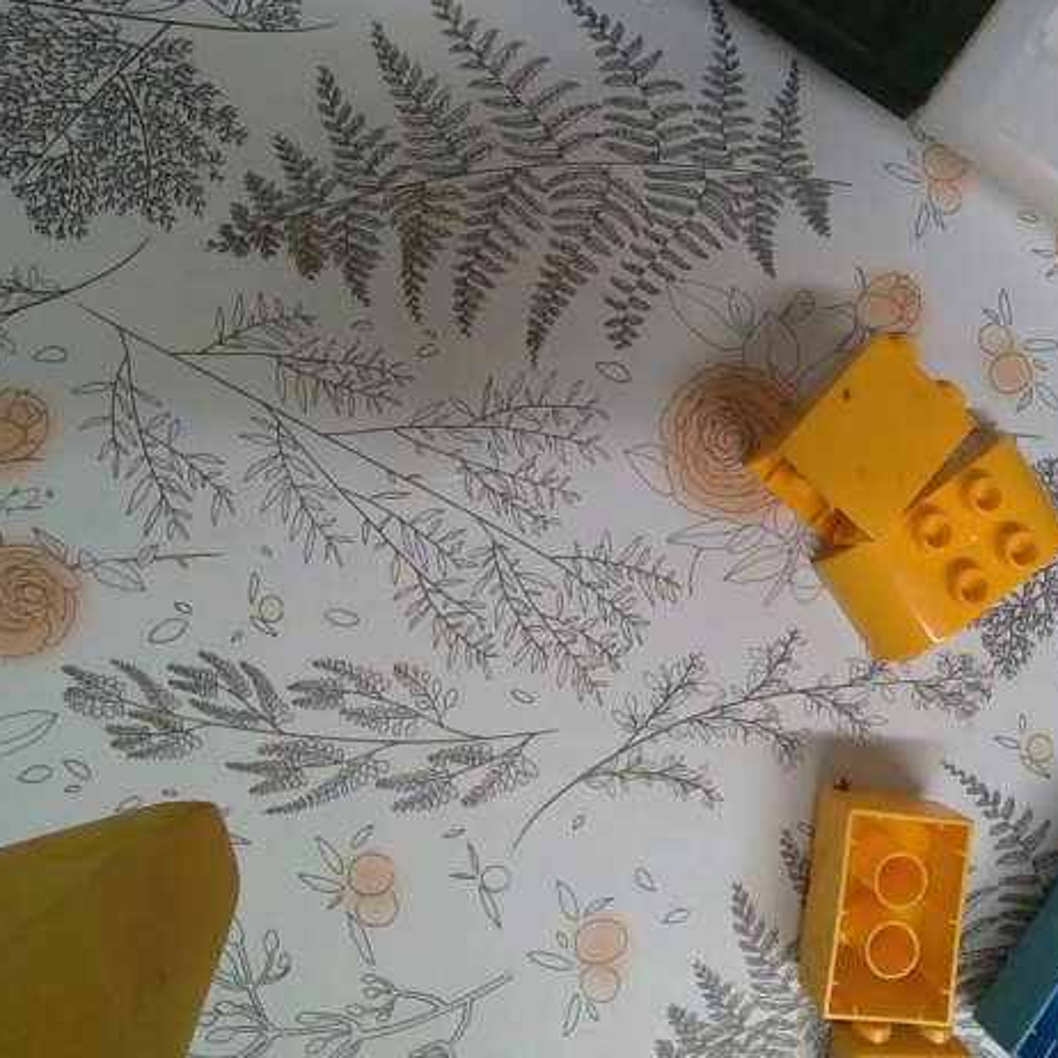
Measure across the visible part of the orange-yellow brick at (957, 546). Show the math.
Actual span: about 5.9 cm
Edges: (851, 619), (1042, 489)
Span in pixels = sqrt((1042 - 851)^2 + (619 - 489)^2) = 231 px
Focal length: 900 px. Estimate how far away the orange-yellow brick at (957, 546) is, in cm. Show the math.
Depth = focal length * actual span / span in pixels = 900 * 5.9 / 231 = 23.0 cm
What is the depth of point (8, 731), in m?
0.202
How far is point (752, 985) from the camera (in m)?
0.223
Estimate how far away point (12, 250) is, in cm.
21.0
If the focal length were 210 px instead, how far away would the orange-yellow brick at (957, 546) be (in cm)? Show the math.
Depth = focal length * actual span / span in pixels = 210 * 5.9 / 231 = 5.4 cm
